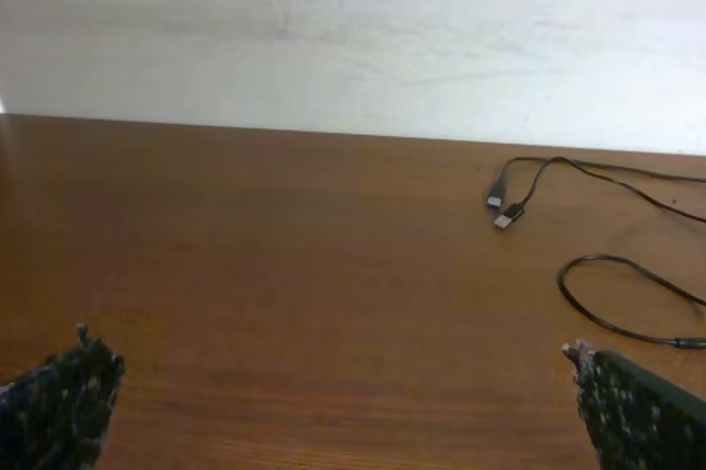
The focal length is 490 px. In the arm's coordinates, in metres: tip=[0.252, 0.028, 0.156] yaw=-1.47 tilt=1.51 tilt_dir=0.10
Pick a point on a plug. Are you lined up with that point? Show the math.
Plug: at (514, 212)
Where the gripper would land, going straight down: below the picture
Error right in the picture ≈ 0.148 m
Error up in the picture ≈ 0.328 m
Picture right, in the arm's axes = (cos(yaw), sin(yaw)) = (cos(-1.47), sin(-1.47)) = (0.101, -0.995)
Picture up, in the arm's axes = (-sin(yaw), cos(yaw)) = (0.995, 0.101)
Move = error right × picture right + error up × picture up = 0.148 × (0.101, -0.995) + 0.328 × (0.995, 0.101) = (0.341, -0.114) m
New position = tip + move = (0.252, 0.028) + (0.341, -0.114) = (0.593, -0.086) m
Distance to move = √(0.341² + (-0.114)²) = 0.360 m
Lined up (within 0.02 m)? 0.360 ≥ 0.02, so no
